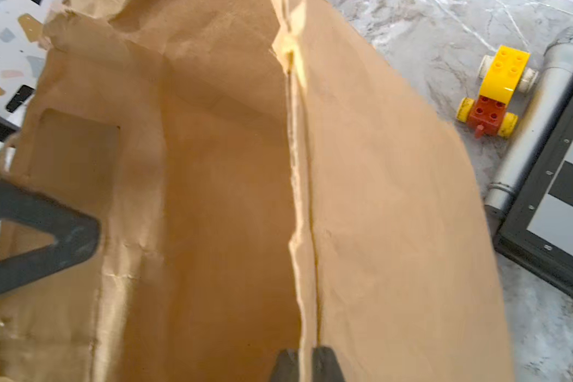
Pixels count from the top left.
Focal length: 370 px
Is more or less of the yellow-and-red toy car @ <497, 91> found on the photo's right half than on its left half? More.
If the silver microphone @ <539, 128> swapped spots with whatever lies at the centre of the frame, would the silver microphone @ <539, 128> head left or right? Left.
